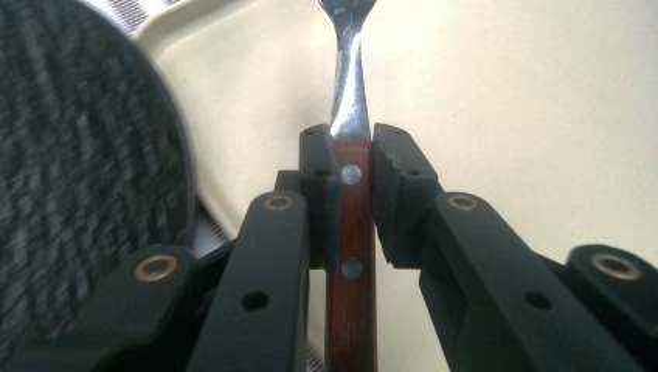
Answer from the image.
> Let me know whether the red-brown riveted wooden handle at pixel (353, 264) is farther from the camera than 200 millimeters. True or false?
false
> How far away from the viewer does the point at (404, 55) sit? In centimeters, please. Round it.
The depth is 18 centimeters.
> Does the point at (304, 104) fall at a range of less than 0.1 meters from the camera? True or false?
false
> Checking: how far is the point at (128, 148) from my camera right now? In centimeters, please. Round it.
The point at (128, 148) sits about 14 centimeters away.
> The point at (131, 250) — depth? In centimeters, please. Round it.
Maybe 13 centimeters.
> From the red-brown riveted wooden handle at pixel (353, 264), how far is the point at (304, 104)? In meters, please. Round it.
My estimate is 0.10 meters.
